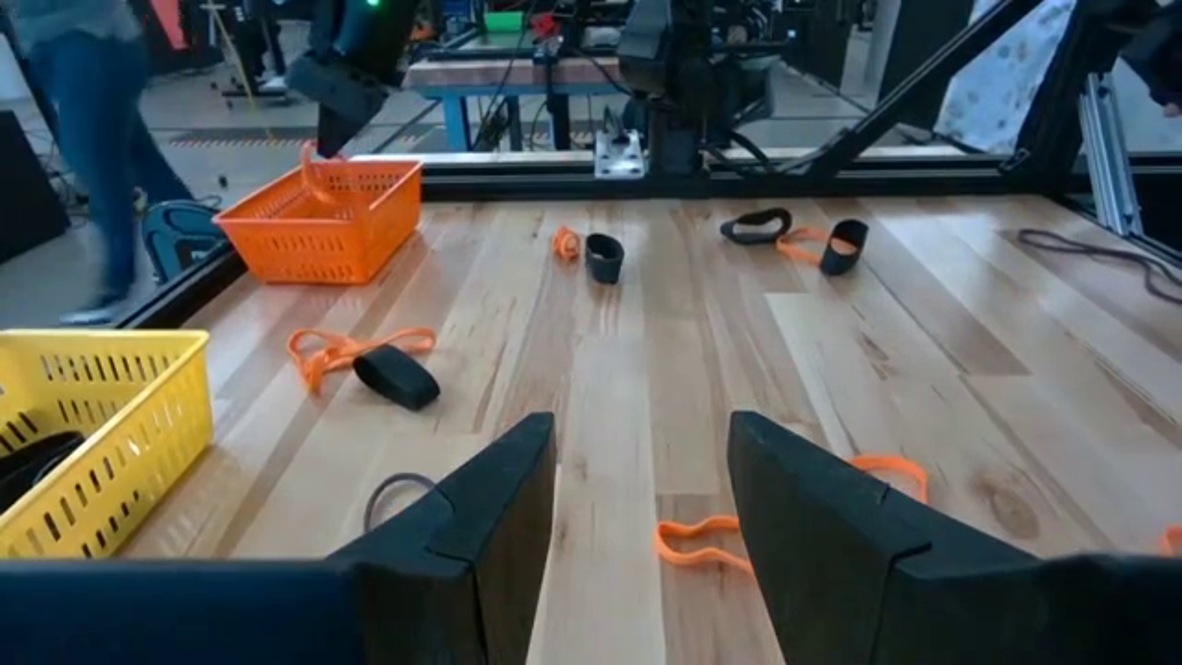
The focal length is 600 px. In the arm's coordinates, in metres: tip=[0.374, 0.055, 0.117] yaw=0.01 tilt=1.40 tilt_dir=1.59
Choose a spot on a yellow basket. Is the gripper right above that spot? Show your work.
Yellow basket: at (113, 386)
Spot straight below the gripper: below the picture
Gap right in the picture ≈ -0.259 m
Gap up in the picture ≈ 0.162 m
Picture right, in the arm's axes = (cos(yaw), sin(yaw)) = (cos(0.01), sin(0.01)) = (1.000, 0.010)
Picture up, in the arm's axes = (-sin(yaw), cos(yaw)) = (-0.010, 1.000)
Move = gap right × picture right + gap up × picture up = -0.259 × (1.000, 0.010) + 0.162 × (-0.010, 1.000) = (-0.261, 0.159) m
New position = tip + move = (0.374, 0.055) + (-0.261, 0.159) = (0.113, 0.214) m
Distance to move = √((-0.261)² + 0.159²) = 0.306 m
Lined up (within 0.02 m)? 0.306 ≥ 0.02, so no
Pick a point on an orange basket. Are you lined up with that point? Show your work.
Orange basket: at (318, 229)
Spot straight below the gripper: below the picture
Gap right in the picture ≈ -0.213 m
Gap up in the picture ≈ 0.323 m
Picture right, in the arm's axes = (cos(yaw), sin(yaw)) = (cos(0.01), sin(0.01)) = (1.000, 0.010)
Picture up, in the arm's axes = (-sin(yaw), cos(yaw)) = (-0.010, 1.000)
Move = gap right × picture right + gap up × picture up = -0.213 × (1.000, 0.010) + 0.323 × (-0.010, 1.000) = (-0.216, 0.321) m
New position = tip + move = (0.374, 0.055) + (-0.216, 0.321) = (0.158, 0.376) m
Distance to move = √((-0.216)² + 0.321²) = 0.387 m
Lined up (within 0.02 m)? 0.387 ≥ 0.02, so no
